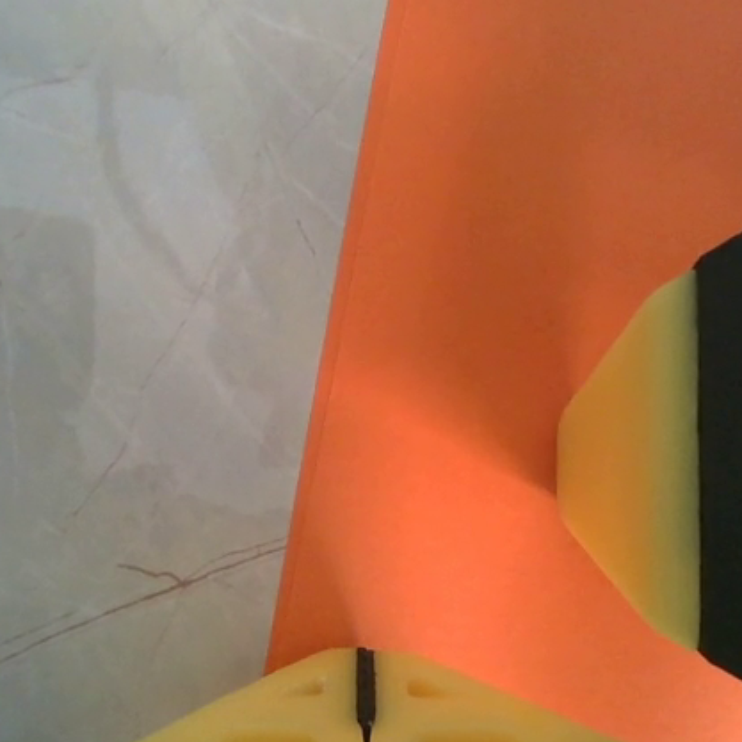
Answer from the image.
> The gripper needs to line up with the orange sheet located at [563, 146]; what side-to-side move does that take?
right: 28 millimetres
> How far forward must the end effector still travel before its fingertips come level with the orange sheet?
40 millimetres
